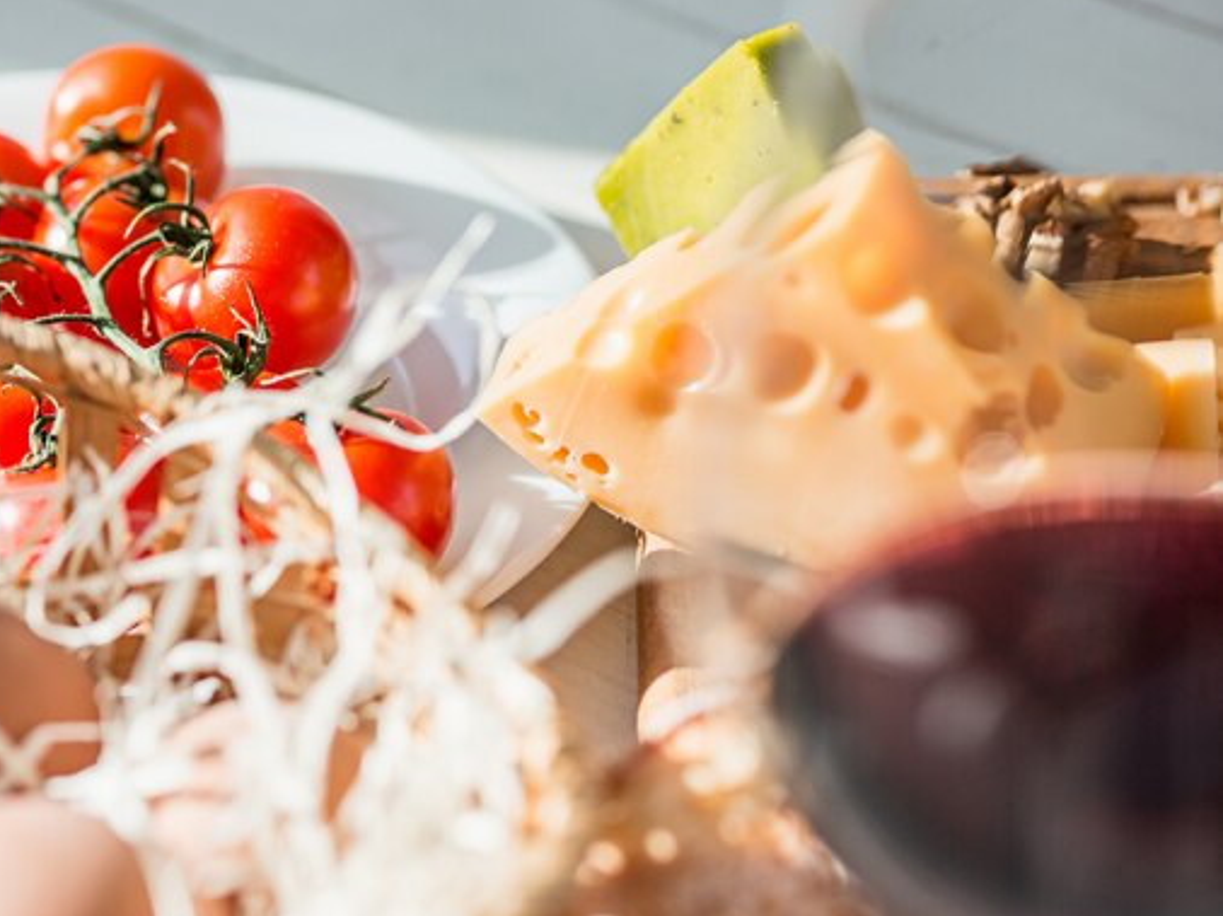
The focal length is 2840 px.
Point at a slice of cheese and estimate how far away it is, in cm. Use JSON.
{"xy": [815, 375], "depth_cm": 58.9}
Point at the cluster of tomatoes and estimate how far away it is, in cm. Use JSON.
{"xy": [131, 259], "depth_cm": 71.6}
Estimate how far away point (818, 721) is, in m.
0.44
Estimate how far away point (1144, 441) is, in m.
0.60
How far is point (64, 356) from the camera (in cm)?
54.8
